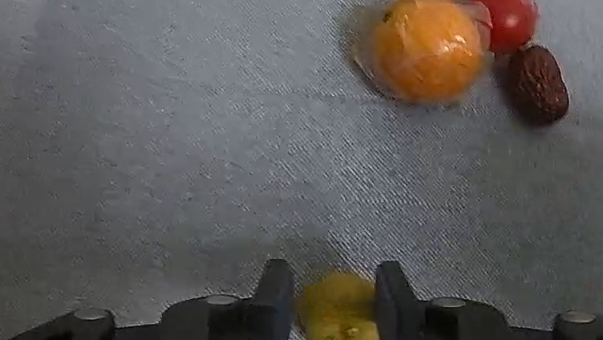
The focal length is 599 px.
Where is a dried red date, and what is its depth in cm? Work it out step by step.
Pixel: (538, 83)
Endpoints: (519, 50), (551, 125)
Apparent span = sqrt((551 - 519)^2 + (125 - 50)^2) = 82 px
True span: about 3.2 cm
Depth = focal length * true span / apparent span = 599 * 3.2 / 82 = 23.4 cm
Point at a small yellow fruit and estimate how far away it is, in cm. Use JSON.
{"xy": [342, 330], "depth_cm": 14.1}
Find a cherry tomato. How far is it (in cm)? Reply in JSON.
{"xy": [505, 16], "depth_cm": 22.0}
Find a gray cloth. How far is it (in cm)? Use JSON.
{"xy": [73, 75], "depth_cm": 19.9}
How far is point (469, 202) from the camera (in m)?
0.216
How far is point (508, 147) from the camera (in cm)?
22.7
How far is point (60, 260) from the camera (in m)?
0.178
